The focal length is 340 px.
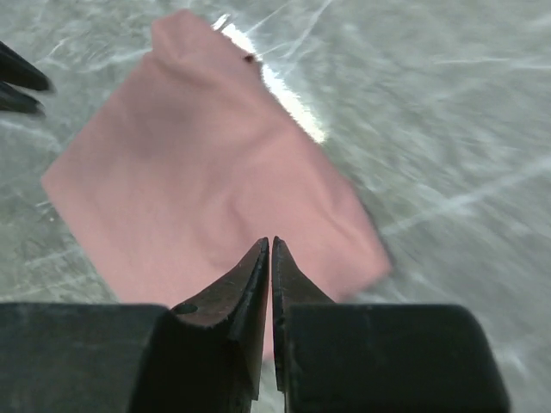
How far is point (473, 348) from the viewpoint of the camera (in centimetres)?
3.2

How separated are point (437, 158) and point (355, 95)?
78 mm

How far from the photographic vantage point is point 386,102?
25.7 centimetres

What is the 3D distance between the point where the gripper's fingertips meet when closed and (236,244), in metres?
0.115

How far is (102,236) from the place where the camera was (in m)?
0.286

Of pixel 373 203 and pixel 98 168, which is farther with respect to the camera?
pixel 98 168

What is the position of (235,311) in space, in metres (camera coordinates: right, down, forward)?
(-0.010, 0.023, 0.073)

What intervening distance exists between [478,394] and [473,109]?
10.33 inches

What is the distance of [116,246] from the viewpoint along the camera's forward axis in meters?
0.282

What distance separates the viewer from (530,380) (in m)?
0.247

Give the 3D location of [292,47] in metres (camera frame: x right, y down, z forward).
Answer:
(0.008, -0.126, 0.271)

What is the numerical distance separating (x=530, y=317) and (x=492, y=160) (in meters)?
0.118

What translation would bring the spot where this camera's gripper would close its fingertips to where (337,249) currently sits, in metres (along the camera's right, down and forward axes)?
(0.046, 0.015, 0.099)

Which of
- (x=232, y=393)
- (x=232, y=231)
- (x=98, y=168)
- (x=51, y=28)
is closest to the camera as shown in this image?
(x=232, y=393)

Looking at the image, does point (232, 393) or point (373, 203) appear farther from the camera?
point (373, 203)

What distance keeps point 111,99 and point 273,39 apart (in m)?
0.149

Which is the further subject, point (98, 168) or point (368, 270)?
point (98, 168)

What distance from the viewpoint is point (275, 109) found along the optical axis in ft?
0.827

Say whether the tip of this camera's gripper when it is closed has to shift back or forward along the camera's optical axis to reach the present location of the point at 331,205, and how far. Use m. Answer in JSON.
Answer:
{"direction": "forward", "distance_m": 0.097}

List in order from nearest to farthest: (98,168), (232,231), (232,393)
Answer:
1. (232,393)
2. (232,231)
3. (98,168)

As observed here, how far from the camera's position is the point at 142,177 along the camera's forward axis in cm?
28.2

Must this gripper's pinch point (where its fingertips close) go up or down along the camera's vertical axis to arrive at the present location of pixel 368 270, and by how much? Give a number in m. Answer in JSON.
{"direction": "down", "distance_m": 0.029}

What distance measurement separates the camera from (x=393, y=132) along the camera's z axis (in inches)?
10.15

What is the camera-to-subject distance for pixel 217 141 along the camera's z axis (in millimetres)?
267

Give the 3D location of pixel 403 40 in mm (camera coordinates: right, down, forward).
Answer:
(91, -124, 252)

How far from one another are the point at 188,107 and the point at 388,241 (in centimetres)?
19.2

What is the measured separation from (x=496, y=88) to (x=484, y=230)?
103 mm
